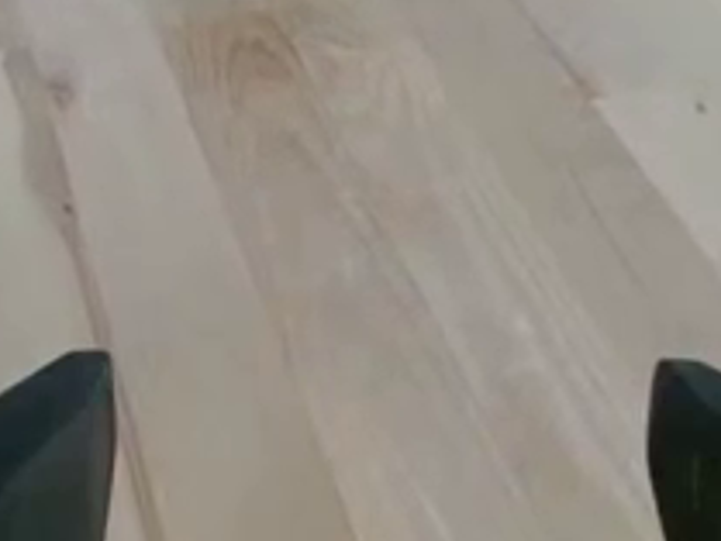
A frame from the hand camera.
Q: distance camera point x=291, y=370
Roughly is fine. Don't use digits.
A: thirteen inches
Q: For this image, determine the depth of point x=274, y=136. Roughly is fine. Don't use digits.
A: fifteen inches
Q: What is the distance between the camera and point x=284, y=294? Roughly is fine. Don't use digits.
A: thirteen inches
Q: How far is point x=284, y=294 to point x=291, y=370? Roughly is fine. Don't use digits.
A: one inch
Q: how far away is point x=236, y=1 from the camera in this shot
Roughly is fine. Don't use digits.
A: seventeen inches
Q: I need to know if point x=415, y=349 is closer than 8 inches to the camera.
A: no
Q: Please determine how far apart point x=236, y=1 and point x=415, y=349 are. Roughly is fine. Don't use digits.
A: seven inches
